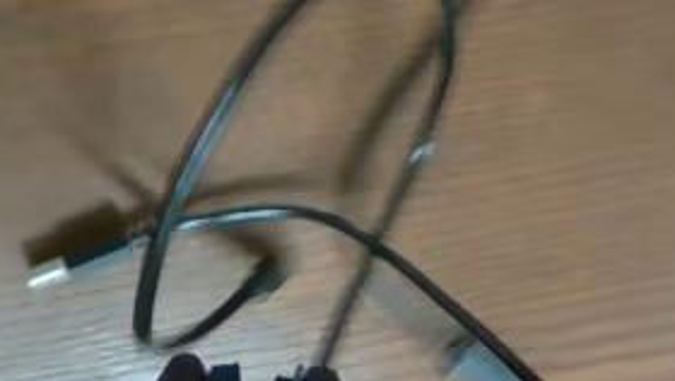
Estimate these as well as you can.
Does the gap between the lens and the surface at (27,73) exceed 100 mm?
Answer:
yes
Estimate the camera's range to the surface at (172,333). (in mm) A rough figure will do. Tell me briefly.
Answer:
In camera coordinates, the surface at (172,333) has a depth of 266 mm.
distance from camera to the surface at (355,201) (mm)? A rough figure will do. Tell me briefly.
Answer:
The surface at (355,201) lies at roughly 287 mm from the camera.
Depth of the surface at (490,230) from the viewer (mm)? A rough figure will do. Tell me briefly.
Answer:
The surface at (490,230) has a depth from the camera of 307 mm.
